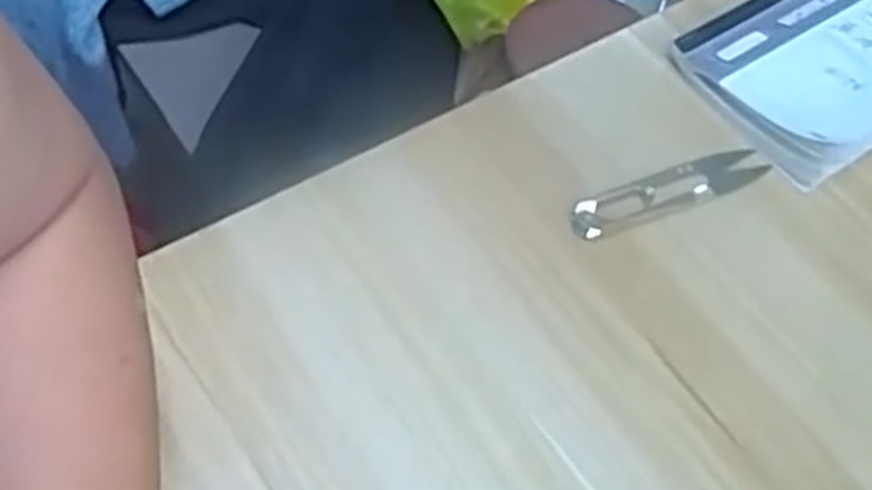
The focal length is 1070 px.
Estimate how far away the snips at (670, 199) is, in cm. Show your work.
Edges: (570, 226), (763, 158)
Real span: about 9.4 cm
Span in the image = sqrt((763 - 570)^2 + (226 - 158)^2) = 205 px
Distance = focal length * real span / span in the image = 1070 * 9.4 / 205 = 49.1 cm
